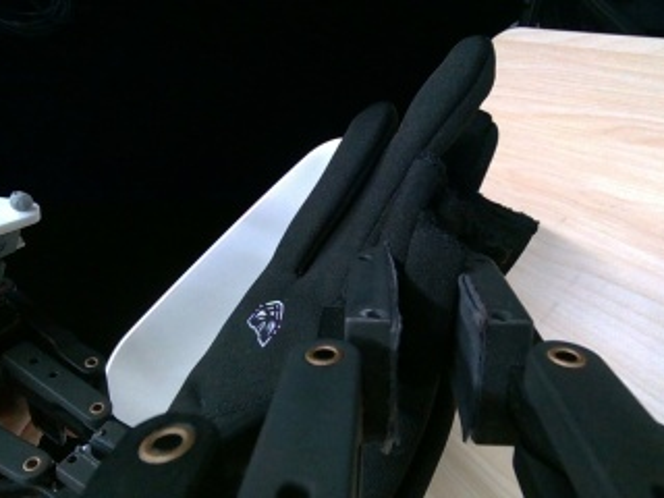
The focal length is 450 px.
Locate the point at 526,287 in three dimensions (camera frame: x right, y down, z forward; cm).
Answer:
(14.1, 2.8, 31.7)

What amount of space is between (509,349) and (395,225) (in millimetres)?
39

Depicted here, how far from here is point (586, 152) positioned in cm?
35.5

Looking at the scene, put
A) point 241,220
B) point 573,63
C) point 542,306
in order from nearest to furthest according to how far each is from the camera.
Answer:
point 542,306 < point 241,220 < point 573,63

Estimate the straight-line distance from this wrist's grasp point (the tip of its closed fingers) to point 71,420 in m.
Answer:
0.158

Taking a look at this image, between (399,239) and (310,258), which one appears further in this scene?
(310,258)

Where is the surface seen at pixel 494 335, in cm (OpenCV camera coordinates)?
(2.5, 1.3, 6.7)

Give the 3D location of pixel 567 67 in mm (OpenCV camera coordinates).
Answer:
(233, -180, 424)

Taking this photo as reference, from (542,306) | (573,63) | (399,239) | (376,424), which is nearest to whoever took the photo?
(376,424)

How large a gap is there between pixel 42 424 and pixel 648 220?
1.203 ft

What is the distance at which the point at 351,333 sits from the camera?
72 mm

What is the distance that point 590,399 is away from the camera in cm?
5.4

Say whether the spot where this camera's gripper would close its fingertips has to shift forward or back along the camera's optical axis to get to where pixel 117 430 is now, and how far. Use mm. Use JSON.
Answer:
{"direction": "forward", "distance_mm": 76}

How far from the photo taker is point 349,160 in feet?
0.405

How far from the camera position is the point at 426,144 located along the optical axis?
10.3cm

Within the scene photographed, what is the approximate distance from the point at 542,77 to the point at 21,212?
0.445m

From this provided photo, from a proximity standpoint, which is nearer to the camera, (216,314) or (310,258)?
(310,258)

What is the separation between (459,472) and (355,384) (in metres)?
0.255

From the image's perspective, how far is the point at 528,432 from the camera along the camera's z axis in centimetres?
6.1

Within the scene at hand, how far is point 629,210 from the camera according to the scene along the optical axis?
1.001 feet

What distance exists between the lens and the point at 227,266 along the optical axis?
0.399m

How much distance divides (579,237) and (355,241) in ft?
0.873

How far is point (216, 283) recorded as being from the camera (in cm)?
40.0

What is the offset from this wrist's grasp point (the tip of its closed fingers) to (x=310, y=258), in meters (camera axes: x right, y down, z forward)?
(-0.025, -0.004, 0.015)

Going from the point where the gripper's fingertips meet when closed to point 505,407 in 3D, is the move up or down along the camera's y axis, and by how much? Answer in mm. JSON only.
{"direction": "down", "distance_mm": 19}

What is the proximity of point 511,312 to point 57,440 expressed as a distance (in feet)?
0.684

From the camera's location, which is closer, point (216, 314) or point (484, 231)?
point (484, 231)
